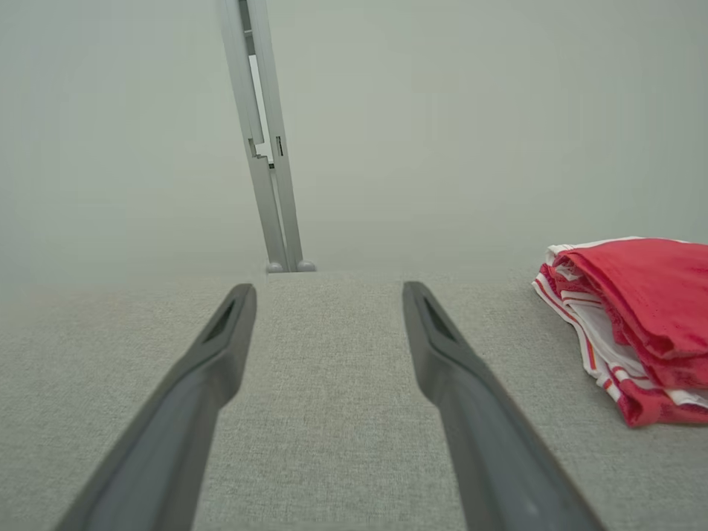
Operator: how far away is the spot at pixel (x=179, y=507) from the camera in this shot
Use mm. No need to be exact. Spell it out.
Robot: Fifty-seven millimetres.
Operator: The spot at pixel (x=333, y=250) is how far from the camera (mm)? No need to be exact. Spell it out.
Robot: Seven hundred eighty-four millimetres.
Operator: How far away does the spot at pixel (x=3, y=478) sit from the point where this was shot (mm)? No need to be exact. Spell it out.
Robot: Two hundred eighteen millimetres.
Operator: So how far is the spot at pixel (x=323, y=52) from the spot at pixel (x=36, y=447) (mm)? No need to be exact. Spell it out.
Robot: Six hundred forty-seven millimetres.
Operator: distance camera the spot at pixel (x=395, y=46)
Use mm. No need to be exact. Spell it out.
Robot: Six hundred seven millimetres.
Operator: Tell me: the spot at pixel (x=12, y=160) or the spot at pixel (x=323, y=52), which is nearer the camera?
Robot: The spot at pixel (x=323, y=52).
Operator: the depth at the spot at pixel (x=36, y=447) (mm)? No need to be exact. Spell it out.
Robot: Two hundred thirty-nine millimetres.
